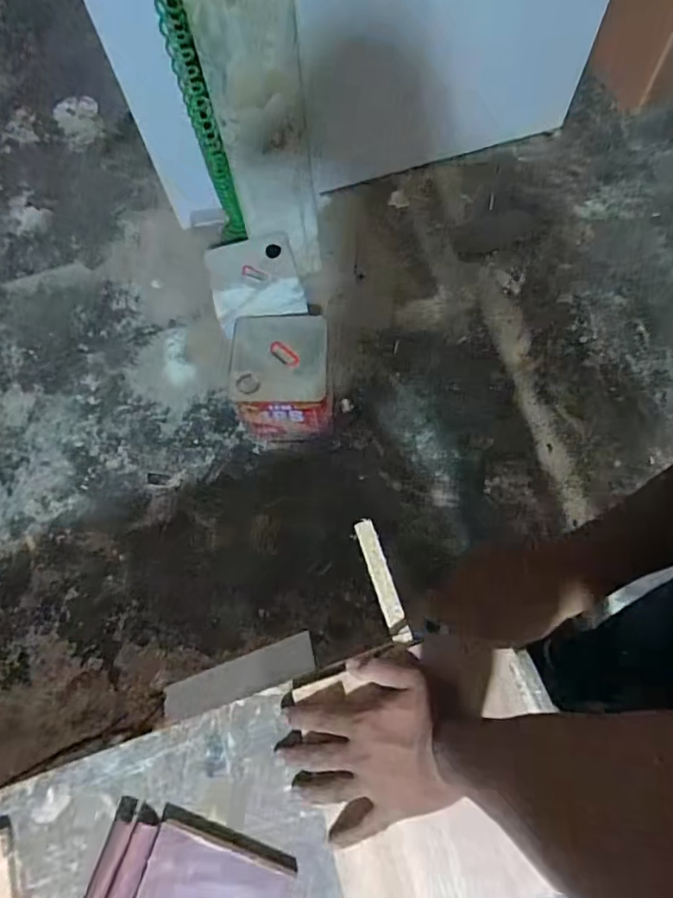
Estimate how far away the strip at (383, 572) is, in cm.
55.5
